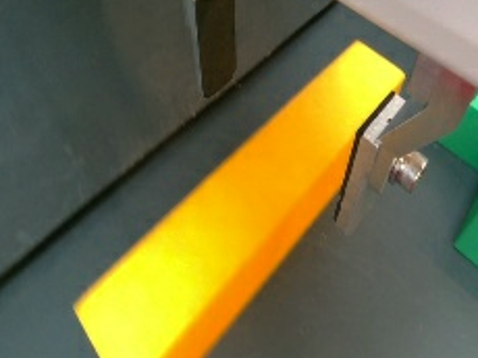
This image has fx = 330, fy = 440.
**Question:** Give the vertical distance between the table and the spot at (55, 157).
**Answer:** 1.1 inches.

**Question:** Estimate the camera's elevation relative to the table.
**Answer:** 6.3 inches.

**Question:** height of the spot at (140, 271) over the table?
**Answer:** 1.4 inches.

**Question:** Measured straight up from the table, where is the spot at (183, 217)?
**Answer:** 1.4 inches.

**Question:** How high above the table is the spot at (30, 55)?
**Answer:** 2.2 inches.

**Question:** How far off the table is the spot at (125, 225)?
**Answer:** 0.0 inches.

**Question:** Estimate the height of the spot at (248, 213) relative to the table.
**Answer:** 1.4 inches.

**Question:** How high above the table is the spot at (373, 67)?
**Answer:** 1.4 inches.

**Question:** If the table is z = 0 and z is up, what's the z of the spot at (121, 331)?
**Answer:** 1.4 inches.

